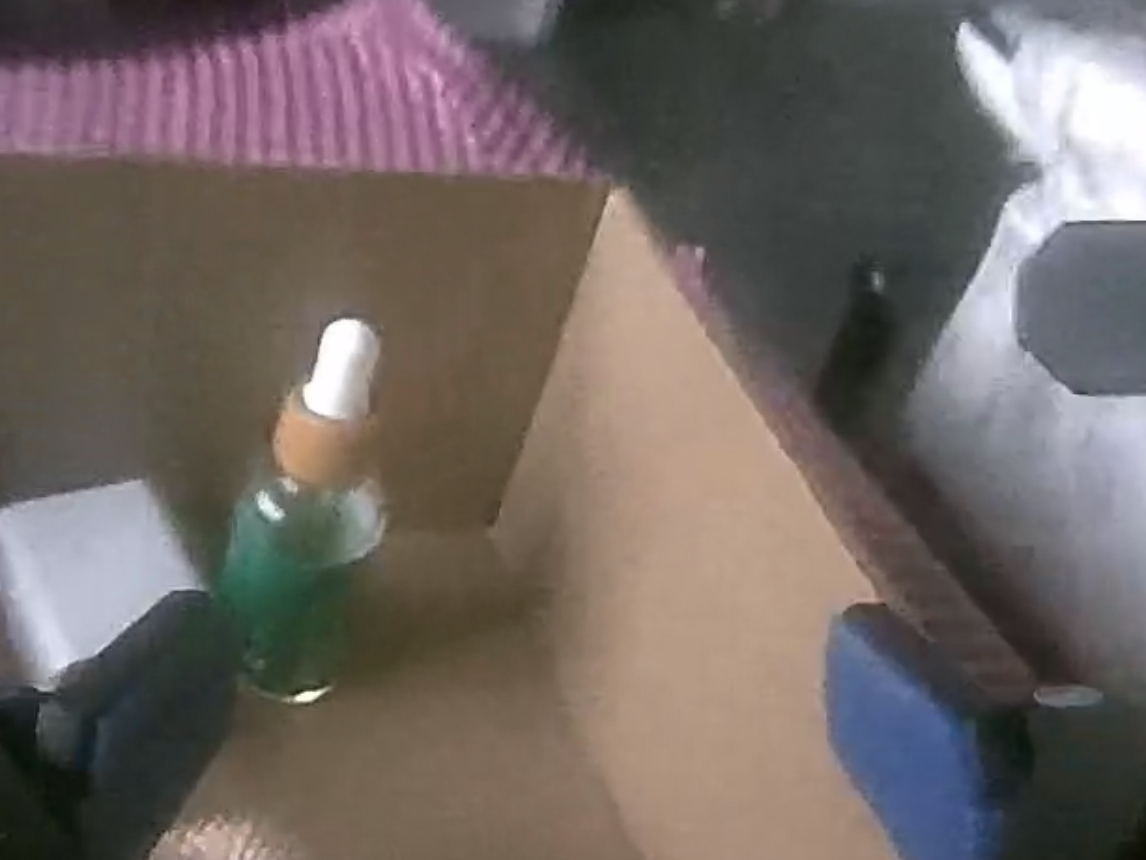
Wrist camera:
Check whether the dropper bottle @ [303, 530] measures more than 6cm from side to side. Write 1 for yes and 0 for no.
0
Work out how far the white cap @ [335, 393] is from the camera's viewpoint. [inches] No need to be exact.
approximately 11in
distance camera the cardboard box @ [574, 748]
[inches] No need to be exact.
approximately 13in
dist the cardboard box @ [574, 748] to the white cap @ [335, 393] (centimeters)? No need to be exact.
approximately 11cm
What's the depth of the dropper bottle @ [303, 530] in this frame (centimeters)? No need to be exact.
approximately 29cm
